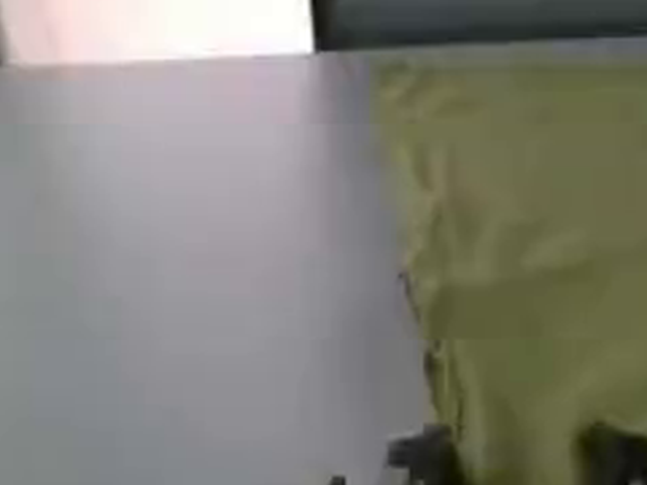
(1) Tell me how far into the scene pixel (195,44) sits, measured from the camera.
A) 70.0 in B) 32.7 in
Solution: A)
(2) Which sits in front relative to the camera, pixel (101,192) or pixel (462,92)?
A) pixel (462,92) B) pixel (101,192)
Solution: B)
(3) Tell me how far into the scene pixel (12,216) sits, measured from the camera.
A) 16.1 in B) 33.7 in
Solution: A)
